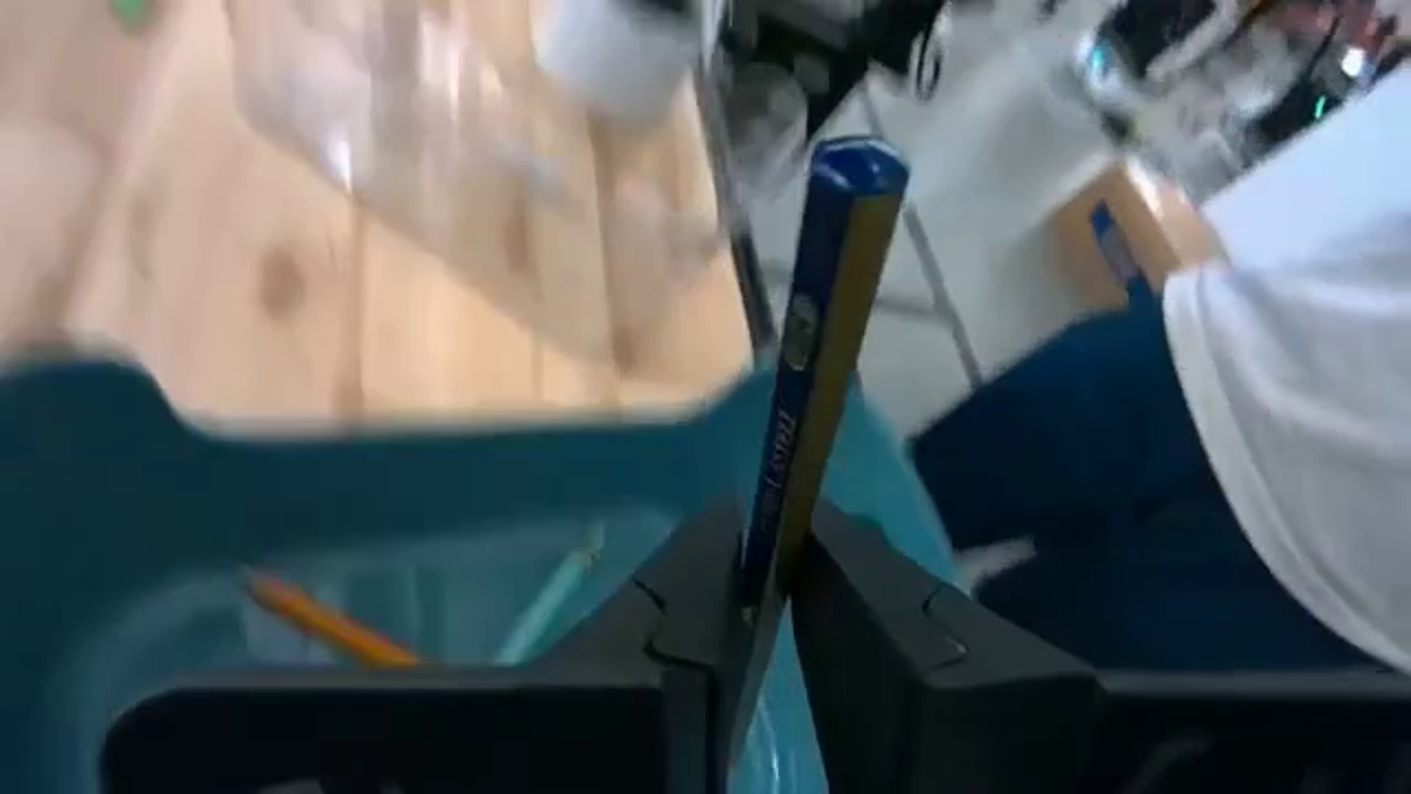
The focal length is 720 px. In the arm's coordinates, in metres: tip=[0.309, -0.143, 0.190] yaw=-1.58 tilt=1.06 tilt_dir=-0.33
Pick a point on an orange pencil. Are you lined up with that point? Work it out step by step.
Orange pencil: at (276, 594)
Where the gripper would land if lowered vertically: (459, 753)
Error right in the image ≈ -0.074 m
Error up in the image ≈ 0.043 m
Image right, in the arm's axes = (cos(yaw), sin(yaw)) = (cos(-1.58), sin(-1.58)) = (-0.009, -1.000)
Image up, in the arm's axes = (-sin(yaw), cos(yaw)) = (1.000, -0.009)
Move = error right × image right + error up × image up = -0.074 × (-0.009, -1.000) + 0.043 × (1.000, -0.009) = (0.044, 0.074) m
Goal = tip + move = (0.309, -0.143) + (0.044, 0.074) = (0.353, -0.069) m
Length of the move = √(0.044² + 0.074²) = 0.086 m
Lined up (within 0.02 m)? 0.086 ≥ 0.02, so no
